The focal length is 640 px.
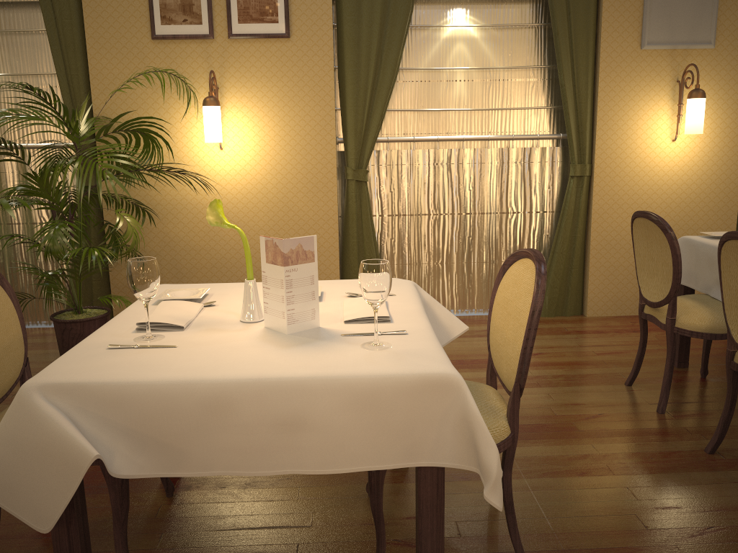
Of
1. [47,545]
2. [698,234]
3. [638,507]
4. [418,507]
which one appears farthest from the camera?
[698,234]

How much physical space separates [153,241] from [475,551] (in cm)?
333

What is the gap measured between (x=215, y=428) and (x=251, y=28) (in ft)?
11.4

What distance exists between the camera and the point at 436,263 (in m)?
4.84

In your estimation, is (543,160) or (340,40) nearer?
(340,40)

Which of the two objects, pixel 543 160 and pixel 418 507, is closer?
pixel 418 507

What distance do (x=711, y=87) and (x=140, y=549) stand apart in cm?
455

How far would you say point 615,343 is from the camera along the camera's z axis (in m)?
4.13

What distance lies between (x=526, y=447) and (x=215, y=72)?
317 centimetres

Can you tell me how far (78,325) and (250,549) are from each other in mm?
2299

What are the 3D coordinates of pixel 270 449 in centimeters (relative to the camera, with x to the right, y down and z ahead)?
(-23, 41, 151)

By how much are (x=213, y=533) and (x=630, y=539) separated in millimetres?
1385

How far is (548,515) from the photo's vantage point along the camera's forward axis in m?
2.24

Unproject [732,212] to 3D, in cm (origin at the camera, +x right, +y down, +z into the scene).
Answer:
(266, -47, 468)

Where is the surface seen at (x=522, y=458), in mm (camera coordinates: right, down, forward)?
(634, 753, 2645)

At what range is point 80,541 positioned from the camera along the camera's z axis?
160 centimetres

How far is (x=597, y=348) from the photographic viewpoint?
4.04 metres

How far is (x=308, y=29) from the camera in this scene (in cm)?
431

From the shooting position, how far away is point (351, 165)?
4.52 meters

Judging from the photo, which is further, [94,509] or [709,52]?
[709,52]

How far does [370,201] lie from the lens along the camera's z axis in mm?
4745

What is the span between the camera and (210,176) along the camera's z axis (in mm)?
4476

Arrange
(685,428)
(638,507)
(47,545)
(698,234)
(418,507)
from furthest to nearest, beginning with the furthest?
(698,234)
(685,428)
(638,507)
(47,545)
(418,507)
